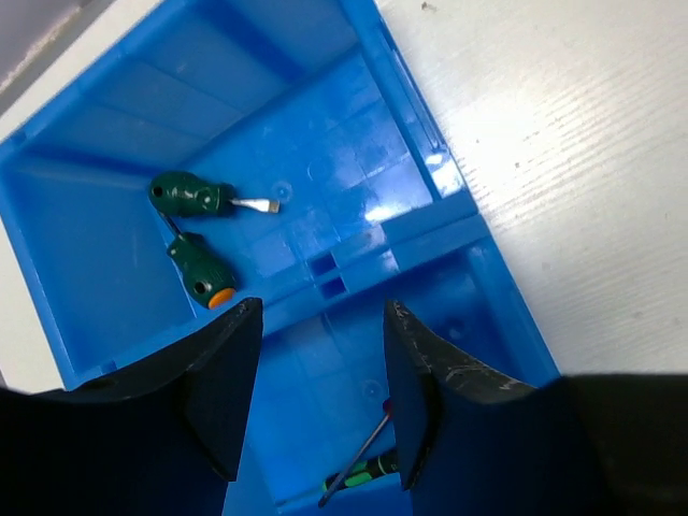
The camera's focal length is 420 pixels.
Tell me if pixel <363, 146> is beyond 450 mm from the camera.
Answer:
nope
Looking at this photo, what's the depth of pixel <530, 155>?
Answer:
Close to 248 mm.
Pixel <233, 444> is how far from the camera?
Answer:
Close to 114 mm.
